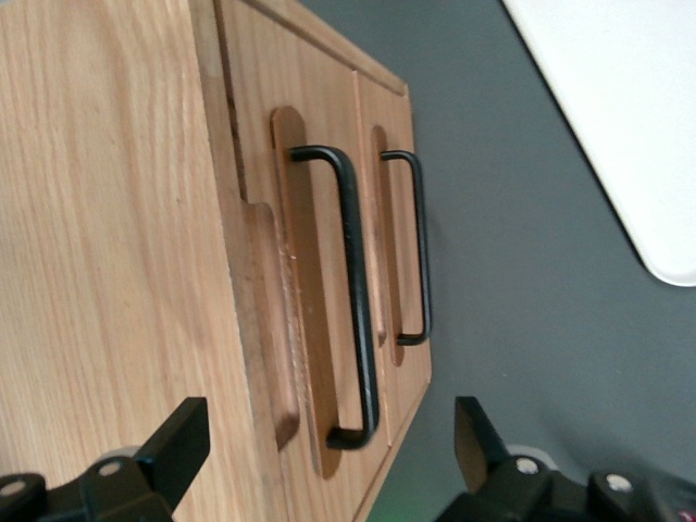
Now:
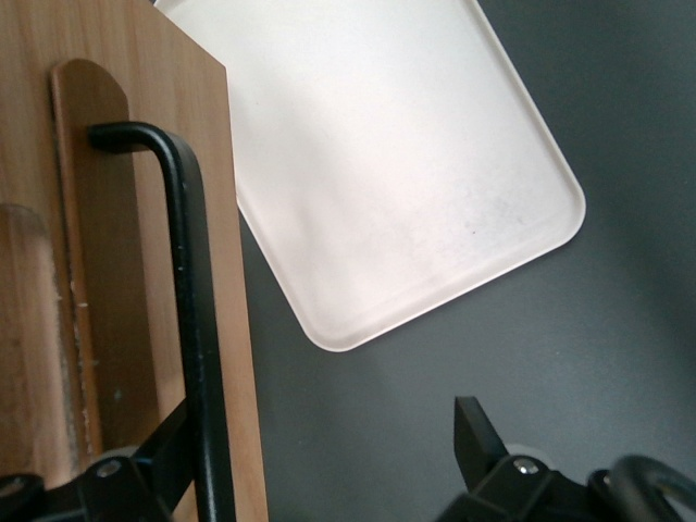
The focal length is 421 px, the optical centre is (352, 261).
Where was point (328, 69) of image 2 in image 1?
out of view
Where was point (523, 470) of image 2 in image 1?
on the gripper
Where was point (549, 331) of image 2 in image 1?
out of view
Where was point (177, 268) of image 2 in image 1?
moved
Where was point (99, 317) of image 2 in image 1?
moved
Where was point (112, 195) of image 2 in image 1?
moved
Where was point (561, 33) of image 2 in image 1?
out of view
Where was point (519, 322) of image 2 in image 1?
out of view
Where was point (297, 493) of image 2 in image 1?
[605, 417]
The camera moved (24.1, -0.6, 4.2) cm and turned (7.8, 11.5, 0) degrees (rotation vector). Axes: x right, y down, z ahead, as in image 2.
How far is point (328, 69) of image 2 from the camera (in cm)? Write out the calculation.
In image 1: out of view, so can't triangulate
Depth by eye ≈ 38.8 cm
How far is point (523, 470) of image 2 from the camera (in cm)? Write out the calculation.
In image 1: it moves with the camera, so can't triangulate
Depth by eye ≈ 9.3 cm
